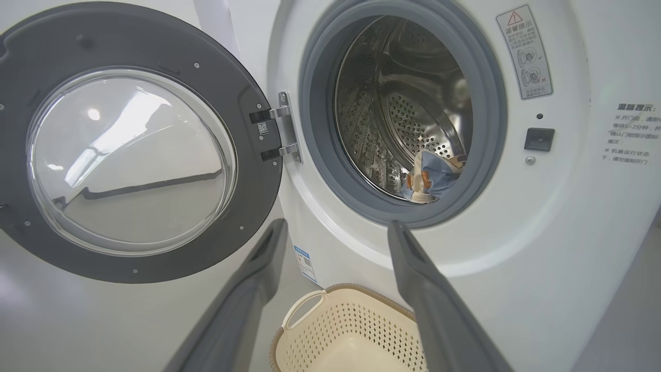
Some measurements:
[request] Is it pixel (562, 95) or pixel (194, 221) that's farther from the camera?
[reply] pixel (194, 221)
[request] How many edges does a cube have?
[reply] A cube has 12 edges.
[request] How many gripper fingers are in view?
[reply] Two fingers
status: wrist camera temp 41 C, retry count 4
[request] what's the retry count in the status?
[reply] The retry count is 4.
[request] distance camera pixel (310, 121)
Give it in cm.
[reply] 46.9
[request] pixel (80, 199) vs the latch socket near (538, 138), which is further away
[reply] pixel (80, 199)
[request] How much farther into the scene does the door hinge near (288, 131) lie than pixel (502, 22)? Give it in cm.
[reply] 29.1
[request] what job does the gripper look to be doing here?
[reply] It looks like it's moving laundry between the washing machine and the basket.
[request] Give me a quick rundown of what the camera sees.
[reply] A white front-loading washing machine stands with its round door swung open to the left, and some blue, orange and white fabric lies in the metal drum. A cream perforated basket sits below the opening. Two dark gripper fingers reach in from the bottom of the view.
